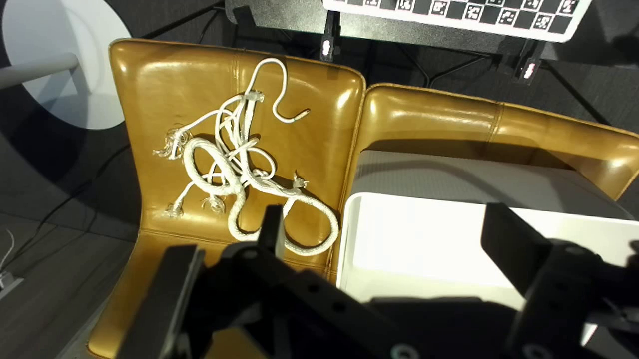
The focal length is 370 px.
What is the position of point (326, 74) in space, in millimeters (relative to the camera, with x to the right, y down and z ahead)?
(12, -172, 595)

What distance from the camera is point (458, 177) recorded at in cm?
54.2

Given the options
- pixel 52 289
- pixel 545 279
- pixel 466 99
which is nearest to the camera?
pixel 545 279

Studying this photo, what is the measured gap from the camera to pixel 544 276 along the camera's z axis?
9.6 centimetres

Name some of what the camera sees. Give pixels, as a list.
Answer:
- loose rope [232, 188]

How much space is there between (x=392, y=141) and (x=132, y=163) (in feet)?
4.64

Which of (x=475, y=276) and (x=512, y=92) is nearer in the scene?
(x=475, y=276)

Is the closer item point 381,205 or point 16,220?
point 381,205

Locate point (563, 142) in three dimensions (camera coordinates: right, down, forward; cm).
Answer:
(39.3, -6.0, 58.7)

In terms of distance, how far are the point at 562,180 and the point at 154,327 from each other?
626mm

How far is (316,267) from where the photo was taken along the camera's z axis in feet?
2.50

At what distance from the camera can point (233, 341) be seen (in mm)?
653

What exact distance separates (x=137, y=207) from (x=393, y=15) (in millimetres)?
1672

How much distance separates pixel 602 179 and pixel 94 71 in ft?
5.46

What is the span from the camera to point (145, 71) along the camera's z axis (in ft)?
2.12

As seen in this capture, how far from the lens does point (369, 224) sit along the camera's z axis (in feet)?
2.26

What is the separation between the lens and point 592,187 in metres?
0.54

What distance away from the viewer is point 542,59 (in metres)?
0.49
